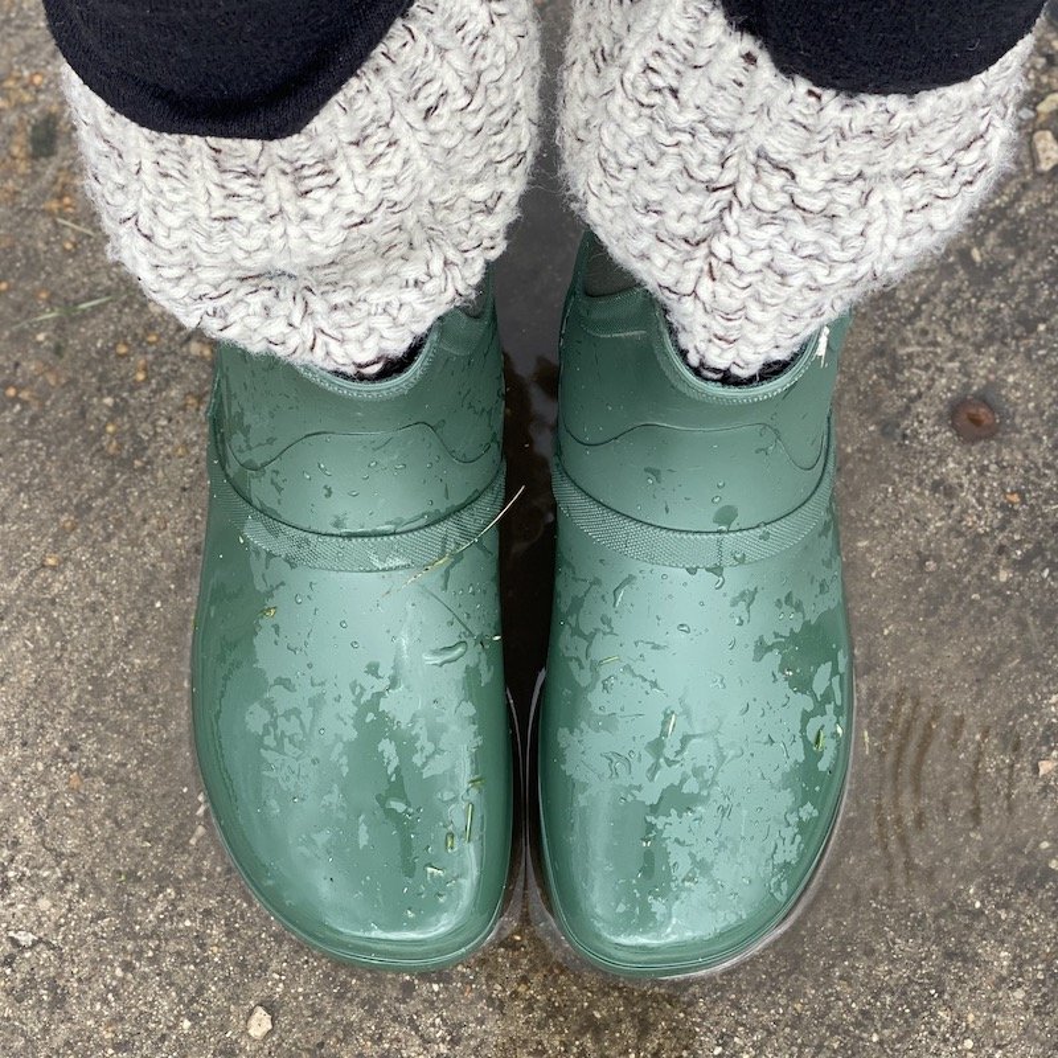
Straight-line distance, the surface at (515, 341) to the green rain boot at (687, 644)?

179 millimetres.

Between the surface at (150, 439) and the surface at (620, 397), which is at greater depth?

The surface at (150, 439).

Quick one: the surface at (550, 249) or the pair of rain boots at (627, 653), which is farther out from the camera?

The surface at (550, 249).

